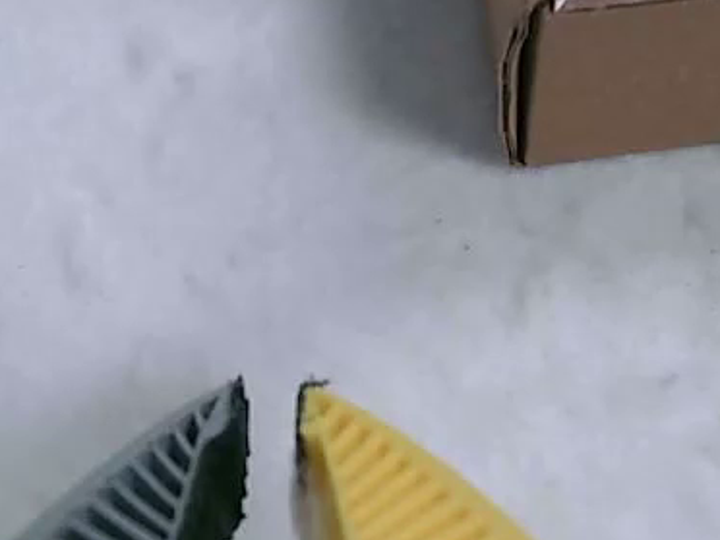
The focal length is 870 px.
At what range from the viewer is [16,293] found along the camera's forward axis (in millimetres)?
185

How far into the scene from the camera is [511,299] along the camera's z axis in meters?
0.17

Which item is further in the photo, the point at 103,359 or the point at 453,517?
the point at 103,359

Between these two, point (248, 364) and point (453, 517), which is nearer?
point (453, 517)

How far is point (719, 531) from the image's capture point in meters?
0.15

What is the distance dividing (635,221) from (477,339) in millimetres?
38

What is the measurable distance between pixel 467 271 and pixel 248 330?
4.5cm

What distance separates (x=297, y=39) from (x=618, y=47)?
0.260 feet

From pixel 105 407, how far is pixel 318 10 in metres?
0.10

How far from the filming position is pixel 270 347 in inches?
6.74

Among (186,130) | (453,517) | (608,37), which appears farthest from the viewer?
(186,130)

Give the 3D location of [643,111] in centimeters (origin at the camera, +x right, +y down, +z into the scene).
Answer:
(5.2, -2.9, 16.3)

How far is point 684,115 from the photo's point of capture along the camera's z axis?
16.5cm

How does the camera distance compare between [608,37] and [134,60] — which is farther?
[134,60]

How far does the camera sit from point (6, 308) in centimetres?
18.4

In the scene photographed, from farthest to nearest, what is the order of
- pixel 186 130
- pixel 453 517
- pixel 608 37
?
pixel 186 130 → pixel 608 37 → pixel 453 517

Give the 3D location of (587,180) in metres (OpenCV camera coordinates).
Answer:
(0.044, -0.018, 0.174)

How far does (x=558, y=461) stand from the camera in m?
0.16

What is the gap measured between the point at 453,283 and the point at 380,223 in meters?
0.02

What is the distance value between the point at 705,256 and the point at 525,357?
3.8cm

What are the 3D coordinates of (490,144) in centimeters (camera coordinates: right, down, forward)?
(2.7, -2.6, 18.2)

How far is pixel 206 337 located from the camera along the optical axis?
0.17 meters

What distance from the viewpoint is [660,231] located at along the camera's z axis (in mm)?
168
